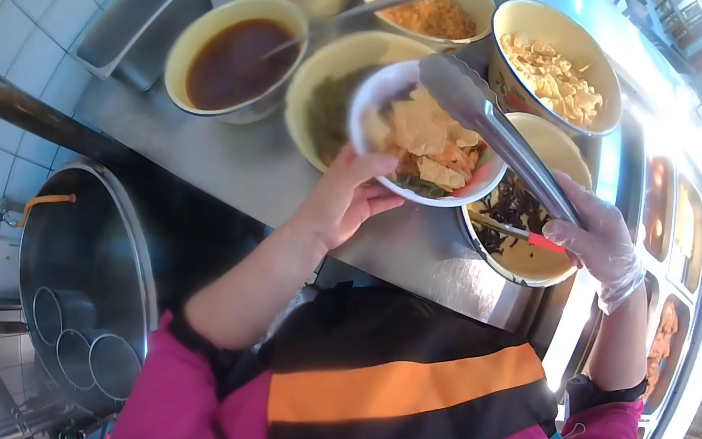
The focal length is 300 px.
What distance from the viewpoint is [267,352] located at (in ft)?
0.84

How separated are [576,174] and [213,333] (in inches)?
20.69

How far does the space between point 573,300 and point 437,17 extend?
658 millimetres

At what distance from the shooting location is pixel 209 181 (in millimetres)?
474

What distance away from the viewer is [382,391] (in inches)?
7.00

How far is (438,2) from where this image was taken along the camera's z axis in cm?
44.6

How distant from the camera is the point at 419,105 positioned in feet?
0.84

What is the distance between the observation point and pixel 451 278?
45.2cm

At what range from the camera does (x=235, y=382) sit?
22.8 cm

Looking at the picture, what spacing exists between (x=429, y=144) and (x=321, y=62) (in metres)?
0.23

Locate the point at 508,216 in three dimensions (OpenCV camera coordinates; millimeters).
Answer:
(260, -4, 447)

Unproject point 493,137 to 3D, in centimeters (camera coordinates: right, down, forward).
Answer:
(12.0, -6.9, 22.6)

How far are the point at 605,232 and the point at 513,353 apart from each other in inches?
5.59

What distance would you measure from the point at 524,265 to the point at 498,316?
0.10 metres

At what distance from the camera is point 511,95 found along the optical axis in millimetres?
413

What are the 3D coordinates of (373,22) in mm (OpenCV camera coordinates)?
(31, -307, 393)

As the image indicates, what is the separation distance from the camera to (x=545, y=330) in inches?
15.27
